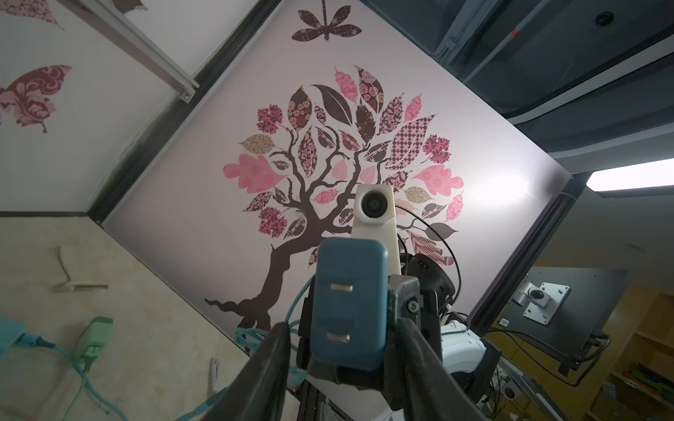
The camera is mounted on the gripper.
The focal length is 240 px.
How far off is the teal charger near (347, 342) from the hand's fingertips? Around 15 millimeters
